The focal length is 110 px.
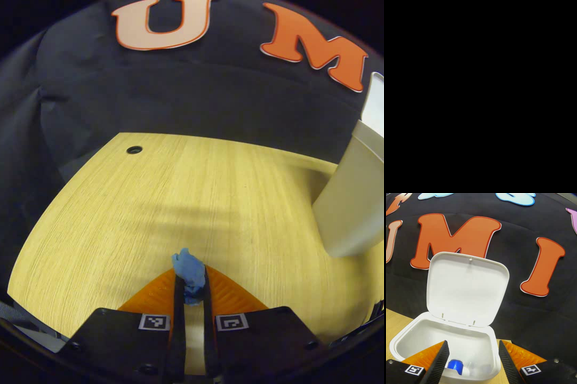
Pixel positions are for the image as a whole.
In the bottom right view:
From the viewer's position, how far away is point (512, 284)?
428 mm

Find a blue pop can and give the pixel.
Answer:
(455, 367)

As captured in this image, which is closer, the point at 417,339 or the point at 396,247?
the point at 417,339

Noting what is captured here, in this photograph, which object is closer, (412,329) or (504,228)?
(412,329)

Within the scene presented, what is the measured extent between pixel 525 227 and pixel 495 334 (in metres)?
0.596

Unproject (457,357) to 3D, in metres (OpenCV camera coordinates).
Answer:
(-0.080, 0.268, 0.298)

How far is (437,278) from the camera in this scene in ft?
0.781

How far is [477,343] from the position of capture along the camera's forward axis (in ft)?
0.935

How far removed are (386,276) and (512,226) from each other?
0.673m

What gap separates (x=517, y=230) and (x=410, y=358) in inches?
18.93

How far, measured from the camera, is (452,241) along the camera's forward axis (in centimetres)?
36.0

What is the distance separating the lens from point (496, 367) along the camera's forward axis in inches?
5.34

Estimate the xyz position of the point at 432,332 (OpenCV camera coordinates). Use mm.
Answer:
(-143, 147, 275)

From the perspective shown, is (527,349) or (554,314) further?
(527,349)

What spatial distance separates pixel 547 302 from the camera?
45.4 centimetres

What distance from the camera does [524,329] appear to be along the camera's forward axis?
523 millimetres

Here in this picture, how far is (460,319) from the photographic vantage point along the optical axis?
0.272 metres

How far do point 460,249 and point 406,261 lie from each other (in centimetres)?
26.6
